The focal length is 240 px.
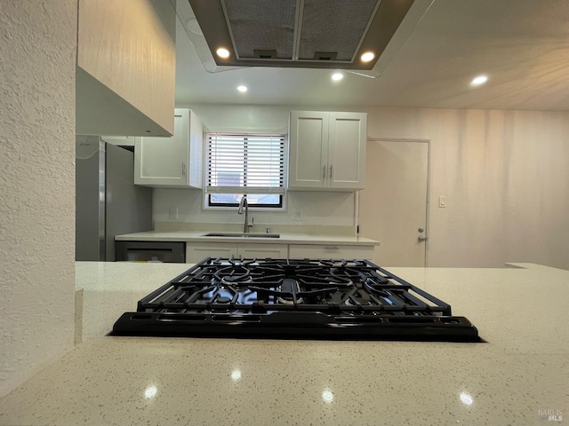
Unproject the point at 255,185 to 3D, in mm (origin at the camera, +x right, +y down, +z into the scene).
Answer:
(-323, -313, 2729)

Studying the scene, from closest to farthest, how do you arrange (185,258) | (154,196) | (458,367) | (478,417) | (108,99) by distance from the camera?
(478,417) → (458,367) → (108,99) → (185,258) → (154,196)

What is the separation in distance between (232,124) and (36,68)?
8.27 ft

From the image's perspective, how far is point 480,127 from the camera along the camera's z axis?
9.04 feet

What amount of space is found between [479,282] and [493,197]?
261 centimetres

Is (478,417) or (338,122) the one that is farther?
(338,122)

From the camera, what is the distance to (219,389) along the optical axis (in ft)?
1.02

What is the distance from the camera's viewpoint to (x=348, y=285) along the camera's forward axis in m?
0.71

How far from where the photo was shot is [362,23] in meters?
0.68

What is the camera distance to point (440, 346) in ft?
1.40

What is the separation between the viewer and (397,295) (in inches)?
25.1

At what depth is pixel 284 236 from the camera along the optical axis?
2.36 m

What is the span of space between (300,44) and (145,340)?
2.88ft

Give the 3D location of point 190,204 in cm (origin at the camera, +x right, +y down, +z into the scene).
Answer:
(-104, -9, 271)

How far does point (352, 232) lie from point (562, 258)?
8.01 ft

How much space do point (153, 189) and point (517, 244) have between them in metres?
4.13

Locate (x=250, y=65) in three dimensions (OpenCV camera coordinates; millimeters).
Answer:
(-125, -538, 887)

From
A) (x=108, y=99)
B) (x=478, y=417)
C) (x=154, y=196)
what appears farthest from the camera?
(x=154, y=196)

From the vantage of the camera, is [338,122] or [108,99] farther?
[338,122]

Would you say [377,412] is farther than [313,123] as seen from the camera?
No

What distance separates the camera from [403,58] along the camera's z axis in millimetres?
1869

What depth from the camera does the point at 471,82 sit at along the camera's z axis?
7.23 feet

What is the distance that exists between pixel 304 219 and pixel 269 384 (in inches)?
95.5
